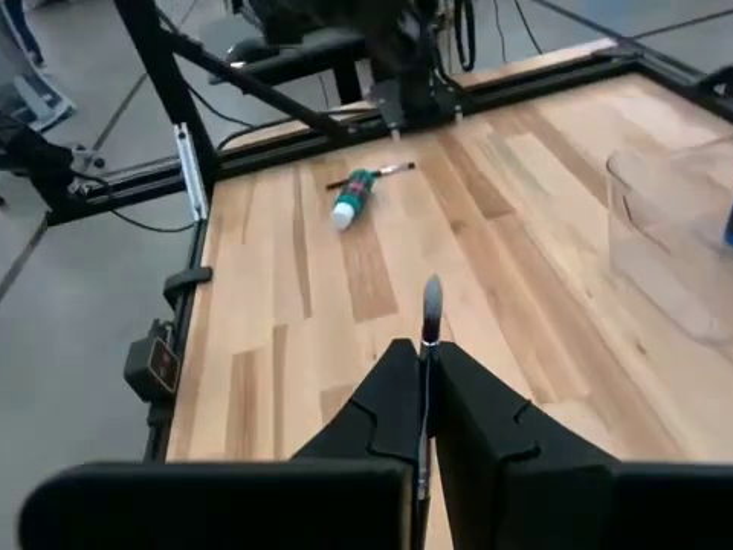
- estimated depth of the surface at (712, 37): 114 inches.
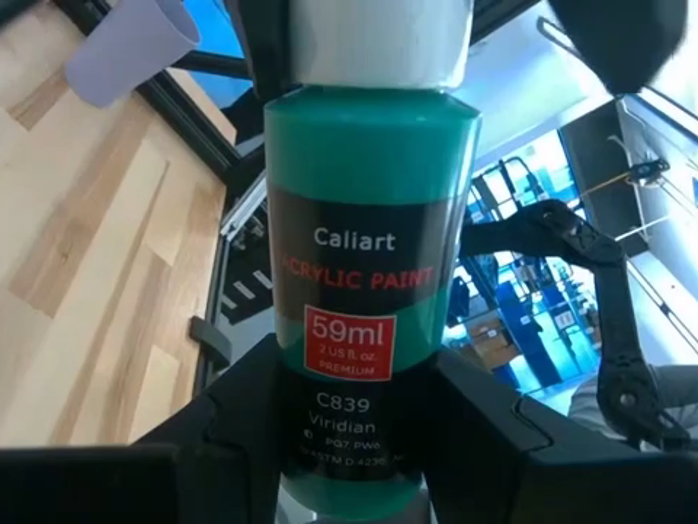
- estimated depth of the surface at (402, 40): 3 inches.
